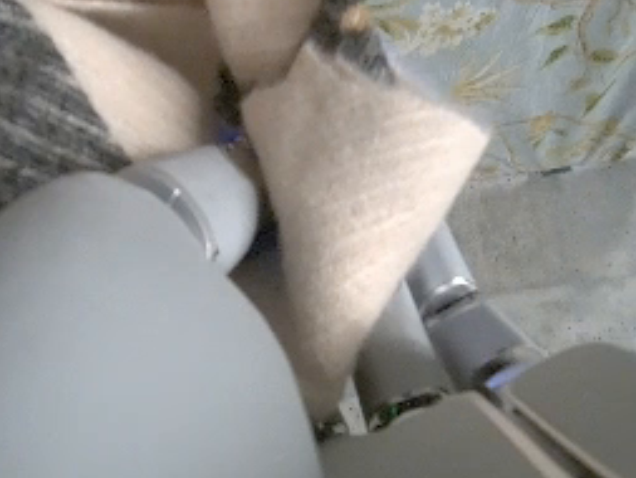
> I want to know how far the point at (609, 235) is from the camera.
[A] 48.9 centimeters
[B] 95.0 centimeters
B
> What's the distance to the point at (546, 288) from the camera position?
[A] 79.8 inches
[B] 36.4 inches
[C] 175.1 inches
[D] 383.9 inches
B
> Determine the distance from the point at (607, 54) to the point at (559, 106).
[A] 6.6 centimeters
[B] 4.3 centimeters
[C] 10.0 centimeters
C
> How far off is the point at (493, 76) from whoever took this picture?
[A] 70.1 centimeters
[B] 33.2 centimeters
A
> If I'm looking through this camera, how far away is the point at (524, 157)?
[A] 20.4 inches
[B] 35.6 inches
B
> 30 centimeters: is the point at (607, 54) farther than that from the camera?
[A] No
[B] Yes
B
